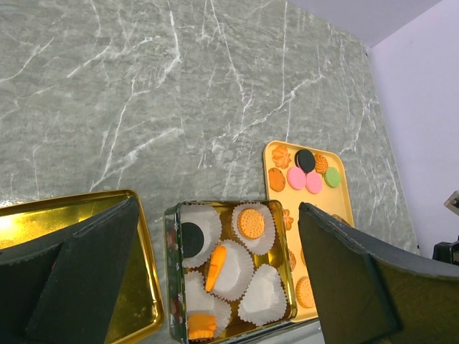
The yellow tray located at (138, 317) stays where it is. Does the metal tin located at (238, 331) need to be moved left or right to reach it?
Left.
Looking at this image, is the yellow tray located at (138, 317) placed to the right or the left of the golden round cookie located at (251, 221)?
Left.
